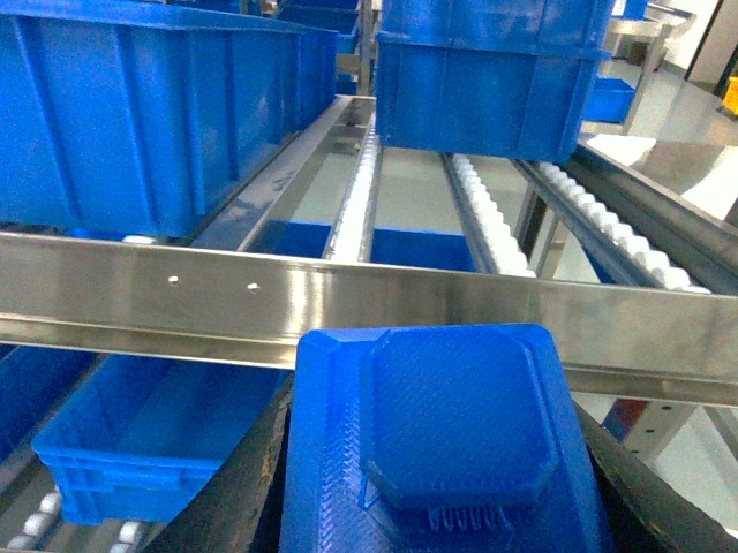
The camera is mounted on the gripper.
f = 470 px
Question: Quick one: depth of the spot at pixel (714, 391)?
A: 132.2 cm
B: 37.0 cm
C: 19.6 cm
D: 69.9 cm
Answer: B

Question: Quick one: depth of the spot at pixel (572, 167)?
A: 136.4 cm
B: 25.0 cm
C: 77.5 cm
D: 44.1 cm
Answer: C

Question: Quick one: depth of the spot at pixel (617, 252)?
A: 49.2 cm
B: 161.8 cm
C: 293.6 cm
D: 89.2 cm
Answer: A

